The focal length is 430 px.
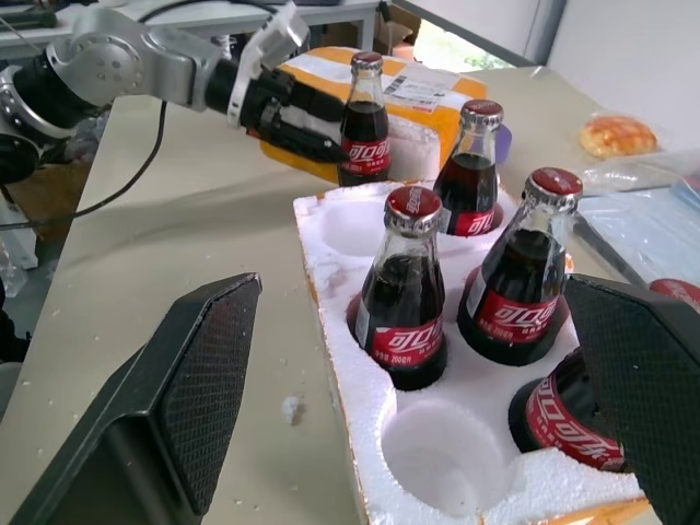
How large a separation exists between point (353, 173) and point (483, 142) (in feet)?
0.50

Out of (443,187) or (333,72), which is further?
(333,72)

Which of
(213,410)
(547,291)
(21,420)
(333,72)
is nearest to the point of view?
(213,410)

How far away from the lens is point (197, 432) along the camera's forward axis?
67 millimetres

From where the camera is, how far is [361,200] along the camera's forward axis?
0.35m

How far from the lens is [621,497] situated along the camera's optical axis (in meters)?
0.19

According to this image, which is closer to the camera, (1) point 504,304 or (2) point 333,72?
(1) point 504,304

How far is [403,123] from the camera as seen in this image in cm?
45.7

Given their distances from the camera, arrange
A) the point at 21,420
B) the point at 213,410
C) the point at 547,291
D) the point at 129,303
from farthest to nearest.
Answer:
1. the point at 129,303
2. the point at 21,420
3. the point at 547,291
4. the point at 213,410

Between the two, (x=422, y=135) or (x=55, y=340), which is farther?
(x=422, y=135)

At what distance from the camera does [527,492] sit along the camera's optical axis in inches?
7.44

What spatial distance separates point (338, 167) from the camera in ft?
1.42

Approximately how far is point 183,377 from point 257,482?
0.834 feet

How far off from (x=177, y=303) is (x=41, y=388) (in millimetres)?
350

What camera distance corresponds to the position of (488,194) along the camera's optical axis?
322mm

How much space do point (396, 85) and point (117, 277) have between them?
38.5cm

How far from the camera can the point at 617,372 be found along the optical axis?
0.08m

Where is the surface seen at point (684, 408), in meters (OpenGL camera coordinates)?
(0.052, -0.022, -0.065)

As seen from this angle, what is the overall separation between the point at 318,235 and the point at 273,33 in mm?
167

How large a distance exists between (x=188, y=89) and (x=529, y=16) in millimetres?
897

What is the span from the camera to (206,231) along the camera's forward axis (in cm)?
46.7

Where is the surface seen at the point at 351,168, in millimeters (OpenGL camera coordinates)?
(6, 91, -421)

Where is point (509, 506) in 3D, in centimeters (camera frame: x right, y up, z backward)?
(7.1, -10.6, -18.5)
